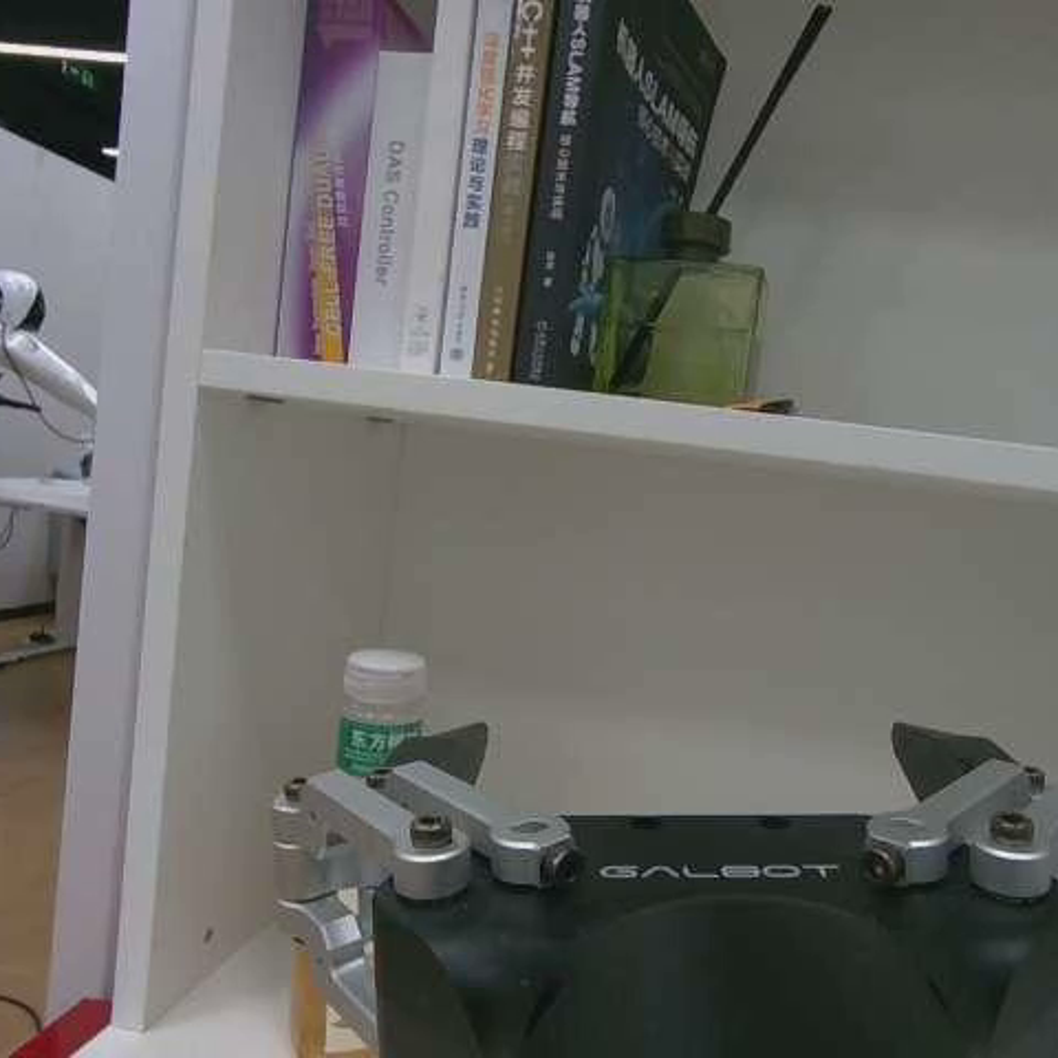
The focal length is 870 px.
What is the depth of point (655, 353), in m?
0.50
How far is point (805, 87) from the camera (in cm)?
59.5
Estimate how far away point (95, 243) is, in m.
4.05
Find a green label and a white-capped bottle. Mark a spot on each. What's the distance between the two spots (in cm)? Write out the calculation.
Green label: at (366, 743), depth ≈ 42.8 cm
White-capped bottle: at (386, 682), depth ≈ 43.0 cm
Gap across the image ≈ 3.2 cm
Depth gap = 43.0 − 42.8 = 0.2 cm
Distance = √(gap across the image² + depth gap²) = √(3.2² + 0.2²) = 3.2 cm
